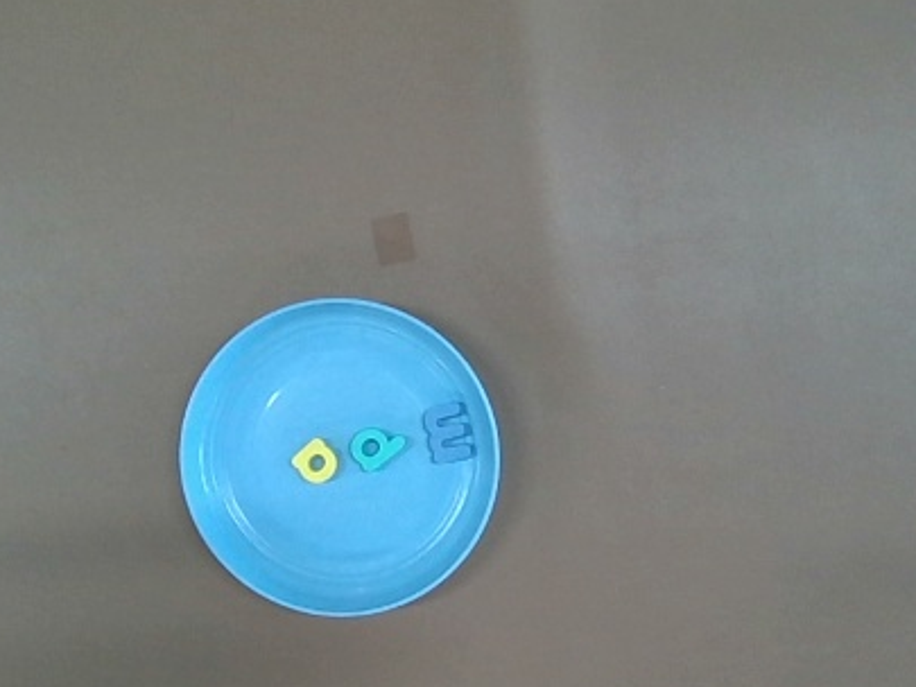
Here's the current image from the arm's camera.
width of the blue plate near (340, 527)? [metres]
0.197 m

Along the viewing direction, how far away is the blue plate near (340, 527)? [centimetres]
56.4 cm

